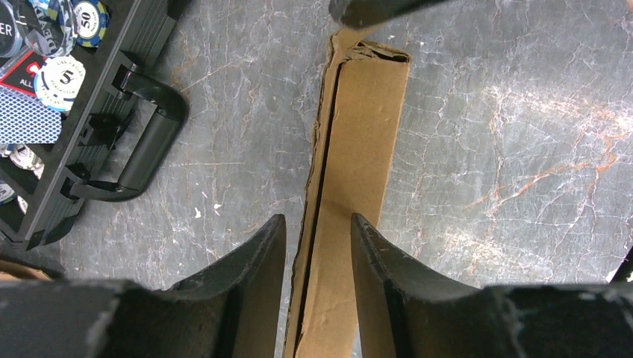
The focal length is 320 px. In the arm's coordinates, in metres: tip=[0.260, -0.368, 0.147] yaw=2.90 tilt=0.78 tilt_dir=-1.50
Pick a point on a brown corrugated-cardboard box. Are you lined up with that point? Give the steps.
Brown corrugated-cardboard box: pixel (366, 76)
Where the gripper would land if lowered vertically: (319, 218)
Error right in the image ≈ 0.020 m
Error up in the image ≈ 0.064 m
Image right, in the arm's axes = (cos(yaw), sin(yaw)) = (cos(2.90), sin(2.90)) = (-0.971, 0.239)
Image up, in the arm's axes = (-sin(yaw), cos(yaw)) = (-0.239, -0.971)
Move = error right · image right + error up · image up = 0.020 · (-0.971, 0.239) + 0.064 · (-0.239, -0.971) = (-0.035, -0.057) m
New position = tip + move = (0.260, -0.368) + (-0.035, -0.057) = (0.225, -0.425) m
Distance to move = √((-0.035)² + (-0.057)²) = 0.067 m
Lined up (within 0.02 m)? 0.067 ≥ 0.02, so no
